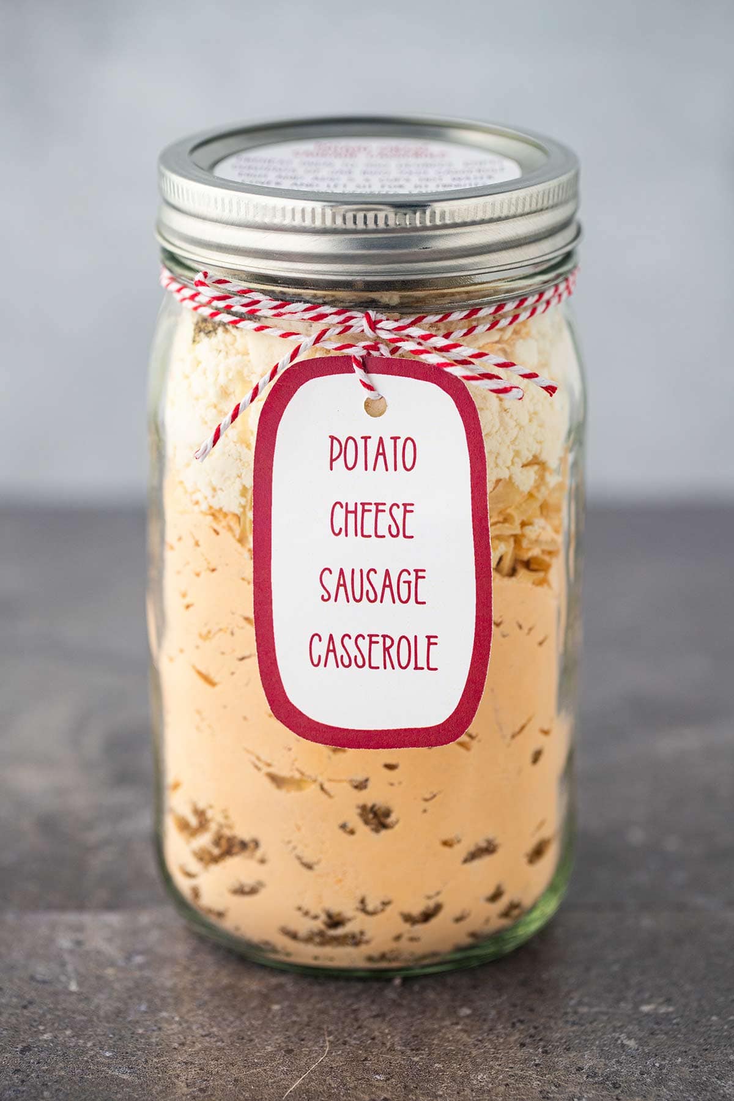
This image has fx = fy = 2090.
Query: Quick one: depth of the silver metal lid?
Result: around 16.9 inches
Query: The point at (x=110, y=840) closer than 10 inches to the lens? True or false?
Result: false
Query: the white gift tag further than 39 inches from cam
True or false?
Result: false
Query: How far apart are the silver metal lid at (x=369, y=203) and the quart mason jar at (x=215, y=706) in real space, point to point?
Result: around 4.7 inches
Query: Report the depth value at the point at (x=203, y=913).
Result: around 19.4 inches
